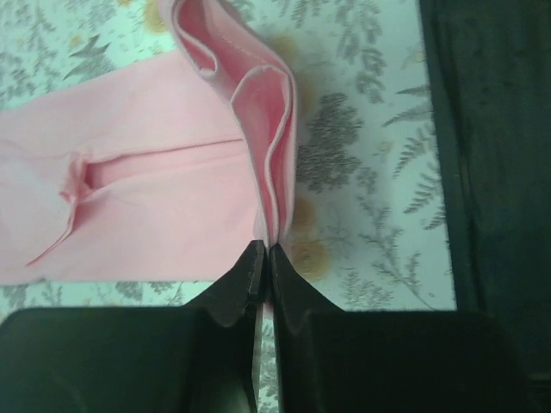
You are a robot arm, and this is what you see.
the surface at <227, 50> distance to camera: 6 inches
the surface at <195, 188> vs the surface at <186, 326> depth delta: 12 inches
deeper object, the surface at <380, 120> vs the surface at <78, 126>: the surface at <78, 126>
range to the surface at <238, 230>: 13 inches
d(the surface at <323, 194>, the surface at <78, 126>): 12 inches
